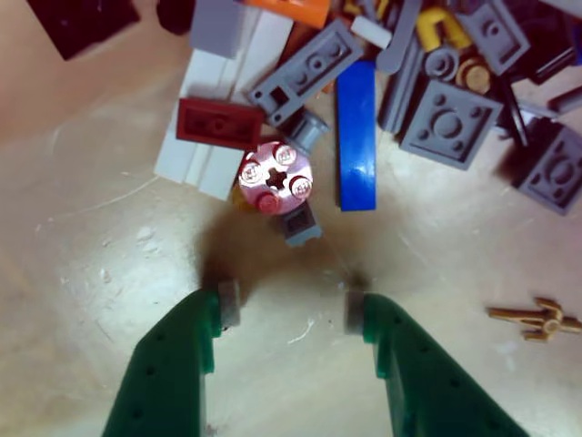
Between the point at <33, 419> and the point at <88, 188>, the nearer to the camera turns out to be the point at <88, 188>.
Measured from the camera, the point at <254, 224> is 4.7 inches away.
The z-distance from the camera to the point at <315, 202> is 4.6 inches.
